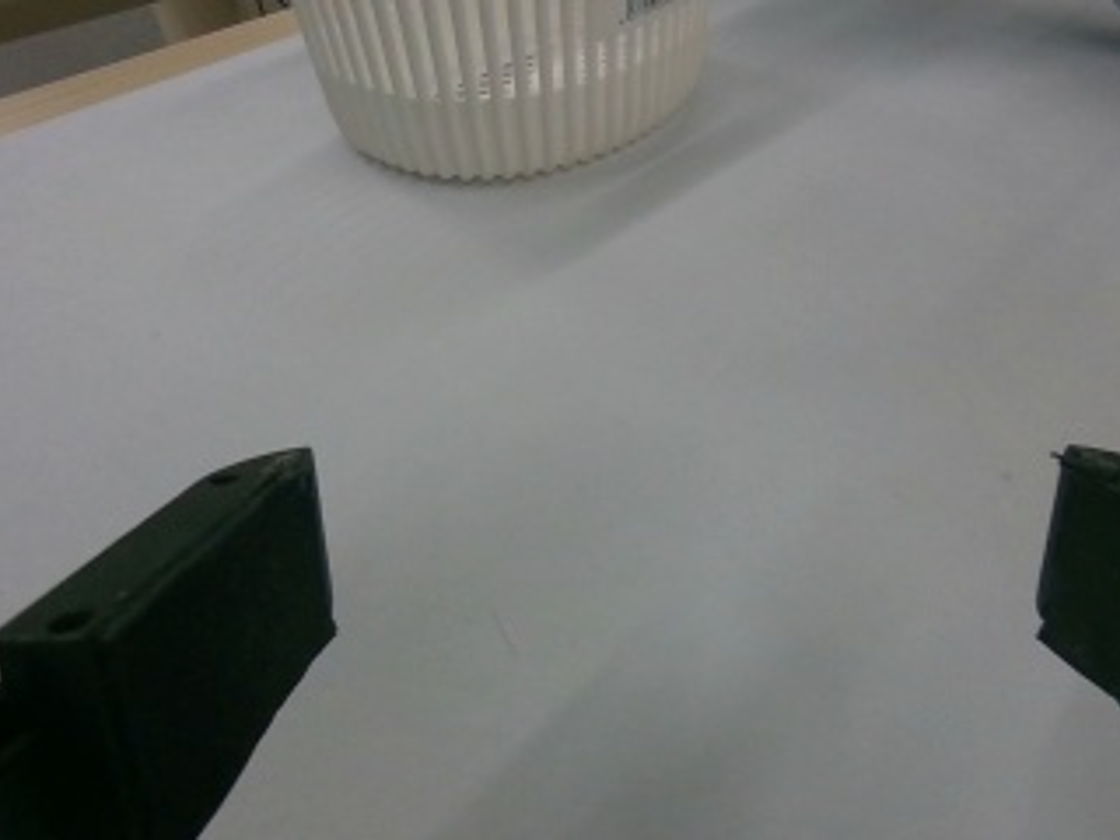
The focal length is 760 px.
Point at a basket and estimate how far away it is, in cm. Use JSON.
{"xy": [481, 89], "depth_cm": 23.4}
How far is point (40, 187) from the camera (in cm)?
26.6
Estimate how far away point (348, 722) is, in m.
0.135
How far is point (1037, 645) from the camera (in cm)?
14.4
